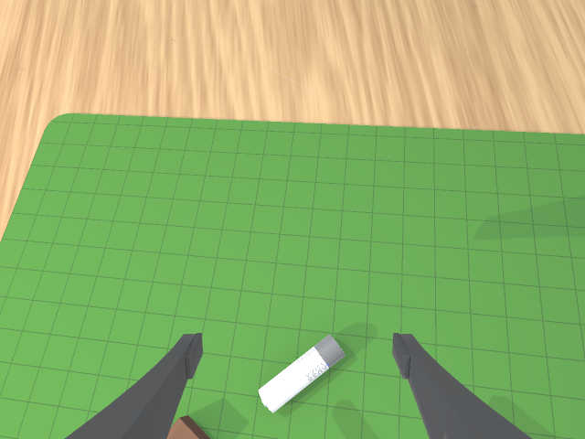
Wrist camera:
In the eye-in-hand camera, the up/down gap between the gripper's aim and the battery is 4.6 centimetres down.
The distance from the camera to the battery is 21.5 centimetres.
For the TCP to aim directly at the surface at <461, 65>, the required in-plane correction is 12.2 centimetres to the right and 13.0 centimetres up.
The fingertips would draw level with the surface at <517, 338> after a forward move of 6.3 centimetres.
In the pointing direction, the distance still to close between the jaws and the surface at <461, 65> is 17.4 centimetres.
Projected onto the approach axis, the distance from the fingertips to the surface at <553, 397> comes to 4.6 centimetres.
